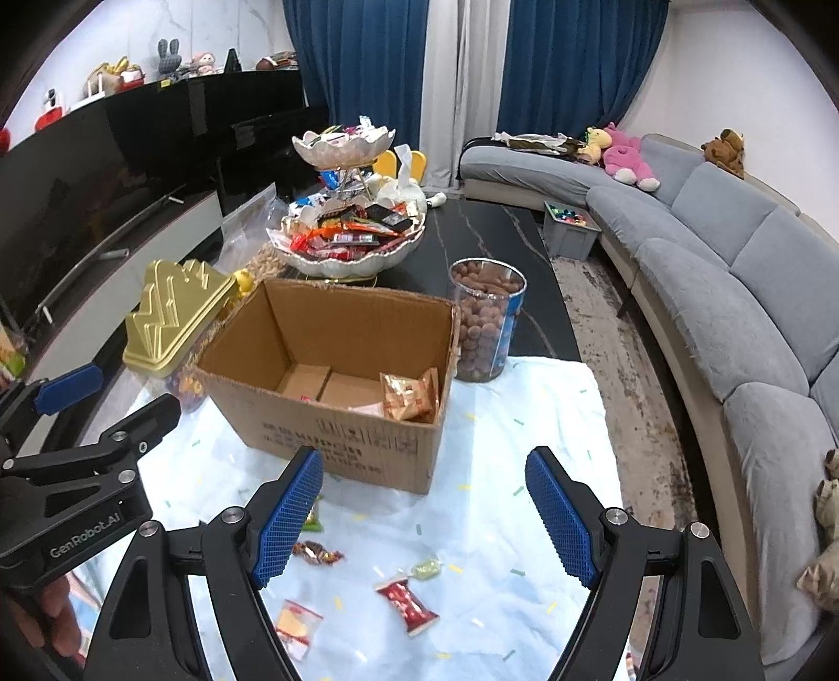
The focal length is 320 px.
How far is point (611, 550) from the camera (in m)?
0.063
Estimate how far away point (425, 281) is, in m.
0.609
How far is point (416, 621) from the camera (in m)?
0.224
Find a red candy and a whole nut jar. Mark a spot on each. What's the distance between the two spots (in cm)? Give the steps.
Red candy: pixel (406, 602), depth: about 23.4 cm
Whole nut jar: pixel (484, 325), depth: about 37.7 cm
Difference in the image plane: about 27.6 cm
Depth difference = 37.7 - 23.4 = 14.3 cm
Straight-line distance = sqrt(difference in the image plane^2 + depth difference^2) = sqrt(27.6^2 + 14.3^2) = 31.1 cm
